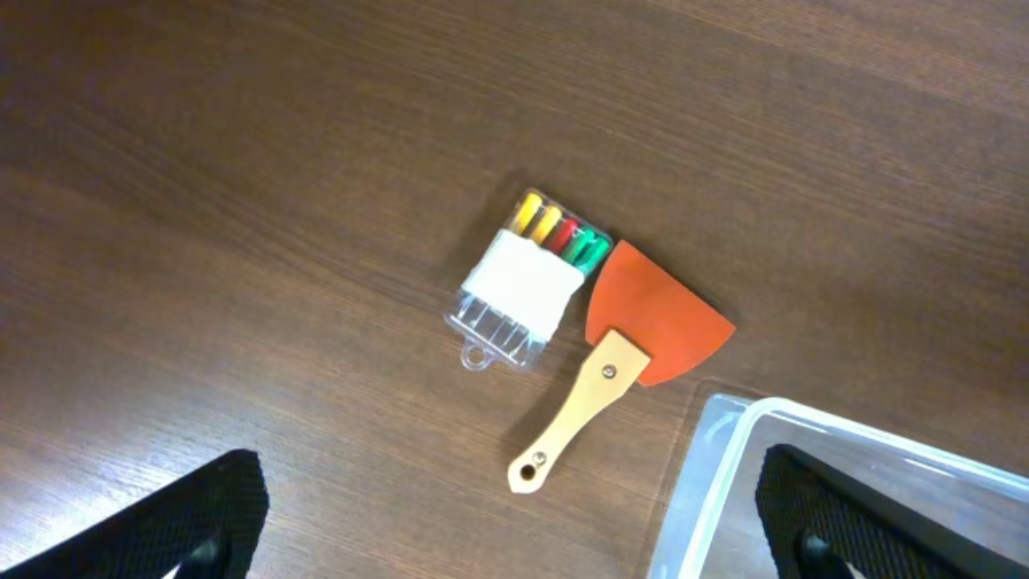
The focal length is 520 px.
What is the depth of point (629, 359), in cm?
35.5
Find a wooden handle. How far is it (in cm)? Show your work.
Location: (616, 362)
Opposite edges: (513, 491), (631, 344)
Span in pixels = √((631 - 513)² + (491 - 344)²) = 189 px
Real span ≈ 12.8 cm
Depth = focal length × real span / span in pixels = 520 × 12.8 / 189 = 35.2 cm
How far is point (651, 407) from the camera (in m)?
0.368
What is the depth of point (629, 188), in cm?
37.7
